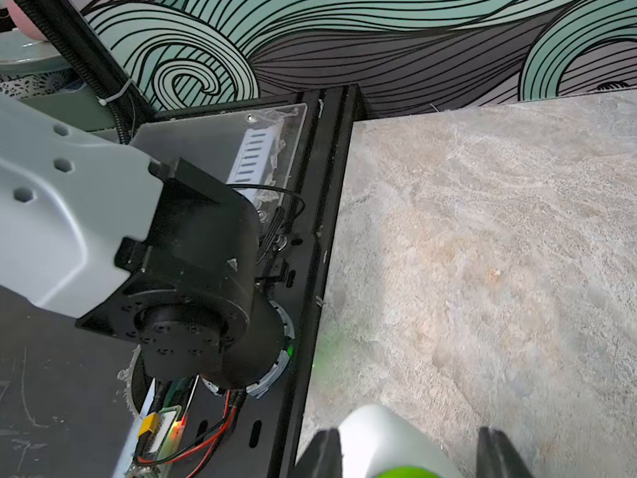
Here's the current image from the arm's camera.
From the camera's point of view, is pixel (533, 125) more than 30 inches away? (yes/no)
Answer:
No
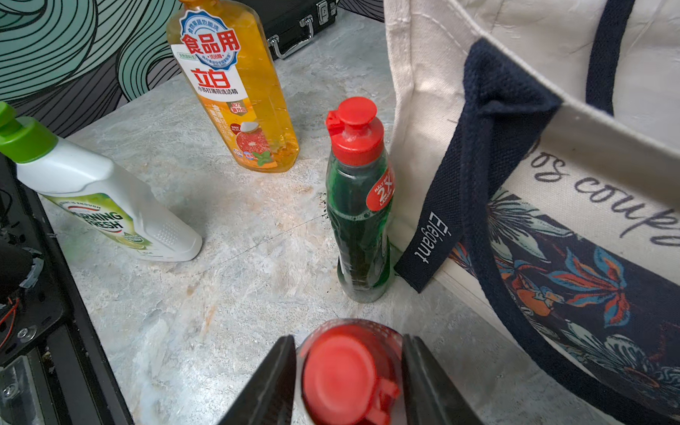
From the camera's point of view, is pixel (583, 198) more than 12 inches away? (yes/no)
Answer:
No
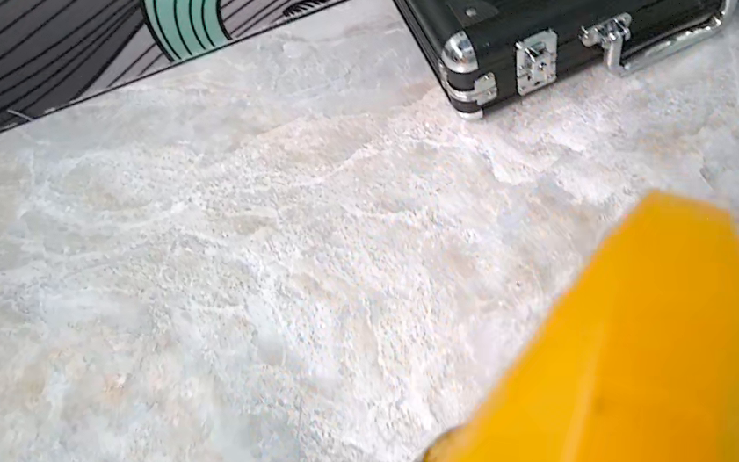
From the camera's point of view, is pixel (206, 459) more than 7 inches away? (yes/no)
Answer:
Yes
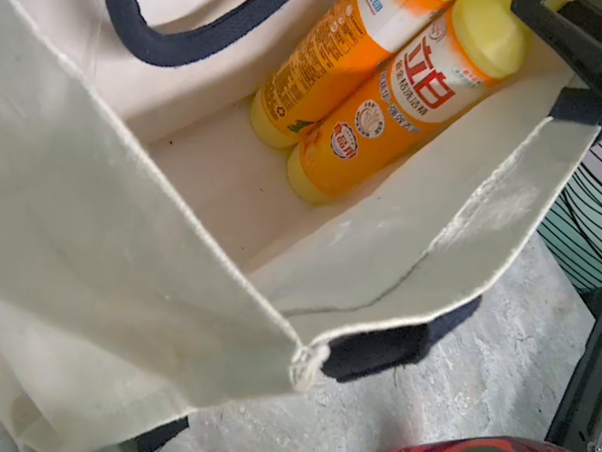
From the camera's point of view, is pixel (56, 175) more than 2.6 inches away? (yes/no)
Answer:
Yes
